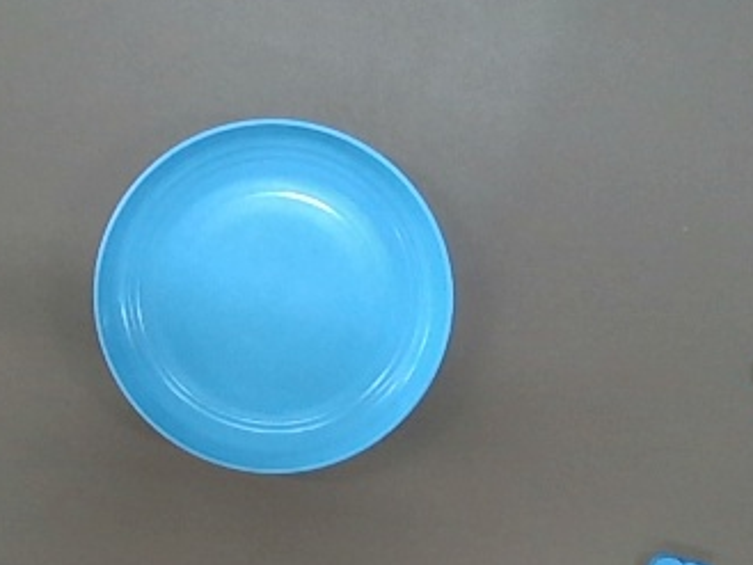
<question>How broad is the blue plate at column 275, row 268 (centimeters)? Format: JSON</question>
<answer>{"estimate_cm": 19.6}</answer>
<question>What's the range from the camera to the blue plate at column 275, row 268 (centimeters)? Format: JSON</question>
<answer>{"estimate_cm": 50.1}</answer>
